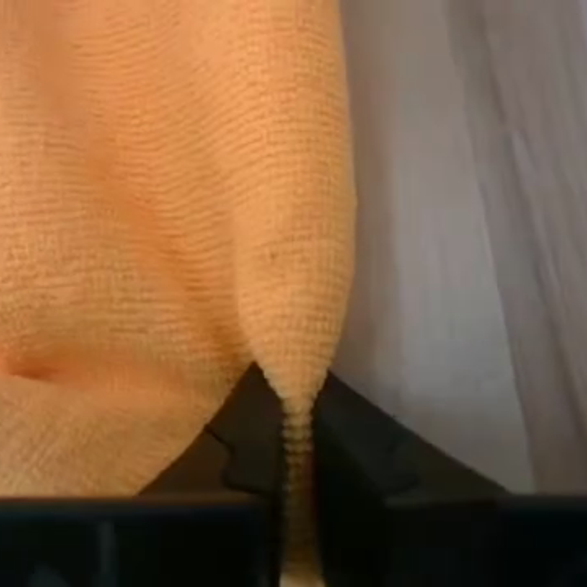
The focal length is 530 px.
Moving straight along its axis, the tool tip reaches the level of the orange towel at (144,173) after 3 centimeters.
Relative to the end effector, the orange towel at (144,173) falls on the left.
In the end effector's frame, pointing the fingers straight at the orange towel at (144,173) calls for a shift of 3 centimeters left and 4 centimeters up.
